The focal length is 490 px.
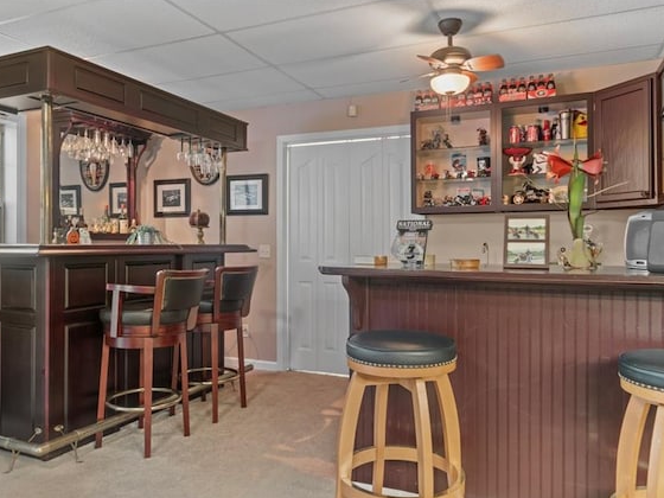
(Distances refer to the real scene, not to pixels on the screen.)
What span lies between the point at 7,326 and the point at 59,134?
2210 millimetres

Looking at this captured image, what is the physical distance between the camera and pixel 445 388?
1799 millimetres

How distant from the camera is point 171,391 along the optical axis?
3.06 m

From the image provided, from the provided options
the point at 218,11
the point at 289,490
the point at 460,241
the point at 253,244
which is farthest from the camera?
the point at 253,244

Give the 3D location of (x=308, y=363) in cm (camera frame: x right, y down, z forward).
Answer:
(-21, 107, 455)

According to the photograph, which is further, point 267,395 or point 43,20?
point 267,395

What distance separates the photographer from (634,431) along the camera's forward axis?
60.5 inches

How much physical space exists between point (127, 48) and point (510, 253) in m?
2.76

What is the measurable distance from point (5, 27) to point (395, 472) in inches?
131

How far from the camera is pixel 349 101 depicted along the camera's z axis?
172 inches

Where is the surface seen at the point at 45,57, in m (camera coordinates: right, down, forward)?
(-1.49, -0.99, 2.54)

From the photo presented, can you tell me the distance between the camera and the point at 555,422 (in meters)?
1.96

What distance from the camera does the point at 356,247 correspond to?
14.3 ft

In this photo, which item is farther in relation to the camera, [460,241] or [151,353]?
[460,241]

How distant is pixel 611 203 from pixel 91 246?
333 centimetres

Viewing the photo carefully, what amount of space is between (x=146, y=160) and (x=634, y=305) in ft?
15.2

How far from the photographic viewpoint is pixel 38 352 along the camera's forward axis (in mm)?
2576

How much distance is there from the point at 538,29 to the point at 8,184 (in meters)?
4.36

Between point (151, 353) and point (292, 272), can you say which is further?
point (292, 272)

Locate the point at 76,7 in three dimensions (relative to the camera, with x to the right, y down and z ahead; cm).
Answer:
(-140, -132, 268)

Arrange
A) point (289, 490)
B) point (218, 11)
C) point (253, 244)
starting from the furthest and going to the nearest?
1. point (253, 244)
2. point (218, 11)
3. point (289, 490)

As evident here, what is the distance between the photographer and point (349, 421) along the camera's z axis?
5.93ft

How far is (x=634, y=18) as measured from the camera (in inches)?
111
